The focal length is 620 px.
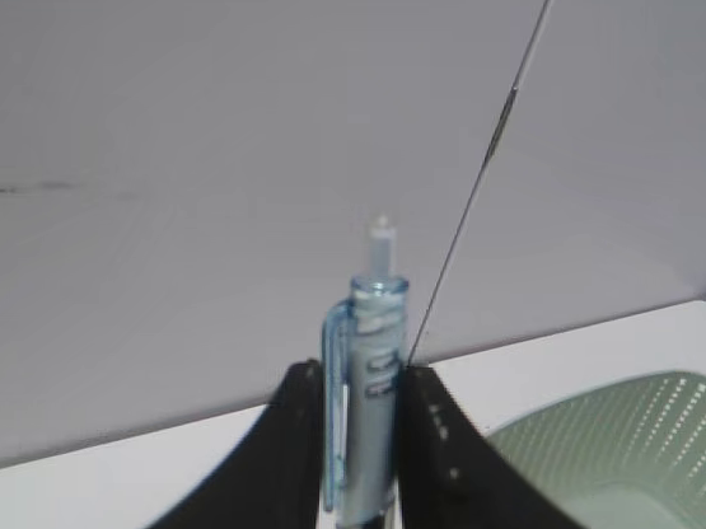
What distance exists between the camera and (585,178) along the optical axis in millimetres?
414

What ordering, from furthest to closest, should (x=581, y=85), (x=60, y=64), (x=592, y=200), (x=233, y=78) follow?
(x=592, y=200) → (x=581, y=85) → (x=233, y=78) → (x=60, y=64)

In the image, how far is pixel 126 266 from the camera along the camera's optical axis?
0.294 m

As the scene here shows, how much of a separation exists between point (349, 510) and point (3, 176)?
0.652 feet

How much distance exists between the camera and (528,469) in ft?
1.185

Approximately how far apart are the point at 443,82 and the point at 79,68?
0.169 metres

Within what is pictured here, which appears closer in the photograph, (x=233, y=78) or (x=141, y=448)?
(x=233, y=78)

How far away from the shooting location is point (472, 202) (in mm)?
379

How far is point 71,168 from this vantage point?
0.251 metres

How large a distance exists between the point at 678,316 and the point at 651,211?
0.536 ft

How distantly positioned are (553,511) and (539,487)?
33.3 cm

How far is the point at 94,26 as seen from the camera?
0.221 m

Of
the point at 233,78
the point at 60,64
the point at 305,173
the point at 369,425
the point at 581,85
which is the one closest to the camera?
the point at 369,425

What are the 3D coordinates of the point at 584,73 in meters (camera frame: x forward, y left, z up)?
(0.350, -0.129, 0.107)

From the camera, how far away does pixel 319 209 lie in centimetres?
32.8

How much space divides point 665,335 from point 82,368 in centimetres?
48.2

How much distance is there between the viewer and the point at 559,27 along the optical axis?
0.320 meters

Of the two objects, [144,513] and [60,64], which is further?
[144,513]

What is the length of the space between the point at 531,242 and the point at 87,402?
295mm

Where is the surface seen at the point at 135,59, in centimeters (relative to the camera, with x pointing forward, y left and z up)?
(23.5, 8.2, 7.8)

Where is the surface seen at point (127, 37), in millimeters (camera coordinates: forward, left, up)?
(229, 83, 84)

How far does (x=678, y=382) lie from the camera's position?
0.380 metres
